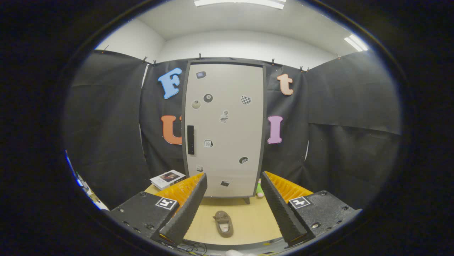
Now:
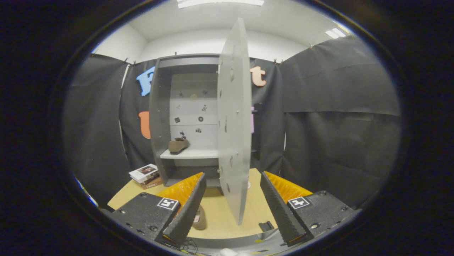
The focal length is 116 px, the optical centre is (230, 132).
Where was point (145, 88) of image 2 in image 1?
[168, 91]
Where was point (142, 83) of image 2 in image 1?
[165, 85]
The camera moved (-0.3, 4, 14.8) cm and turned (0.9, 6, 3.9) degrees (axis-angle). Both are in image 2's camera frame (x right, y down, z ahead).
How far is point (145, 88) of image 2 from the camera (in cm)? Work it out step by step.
In image 1: (168, 91)
Lens distortion: too large to triangulate
Estimated depth ≈ 72.5 cm
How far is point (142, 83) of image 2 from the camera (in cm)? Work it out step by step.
In image 1: (165, 85)
Lens distortion: too large to triangulate
Estimated depth ≈ 71.2 cm
